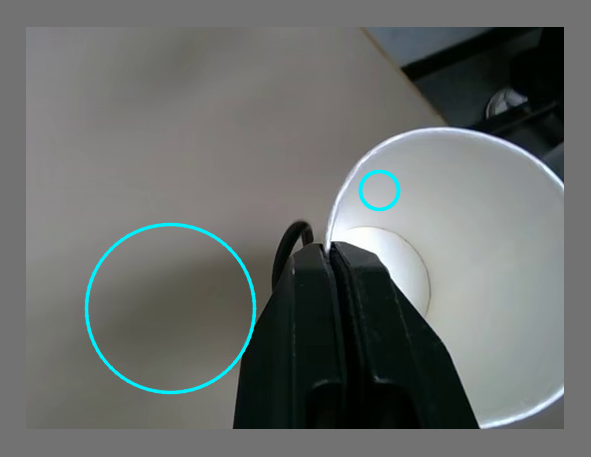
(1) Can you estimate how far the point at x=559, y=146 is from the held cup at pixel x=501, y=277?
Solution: Somewhere around 37.3 cm.
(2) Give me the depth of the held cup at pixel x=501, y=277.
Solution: Roughly 12.9 cm from the viewpoint.
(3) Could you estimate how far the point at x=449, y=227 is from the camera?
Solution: 14.5 cm or so.
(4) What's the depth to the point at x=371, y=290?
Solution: Estimated at 7.1 cm.
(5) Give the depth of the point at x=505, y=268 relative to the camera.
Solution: The point at x=505, y=268 sits about 12.7 cm away.
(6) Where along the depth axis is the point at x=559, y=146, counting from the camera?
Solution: The camera is 43.0 cm from the point at x=559, y=146.
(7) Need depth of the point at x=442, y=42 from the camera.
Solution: Somewhere near 100.7 cm.
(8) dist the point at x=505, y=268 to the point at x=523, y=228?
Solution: Close to 1.6 cm.
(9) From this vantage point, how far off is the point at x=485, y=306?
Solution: 13.6 cm.
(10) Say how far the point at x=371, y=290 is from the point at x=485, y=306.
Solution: Just about 8.2 cm.
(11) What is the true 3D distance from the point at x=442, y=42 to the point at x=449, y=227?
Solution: 100.9 cm
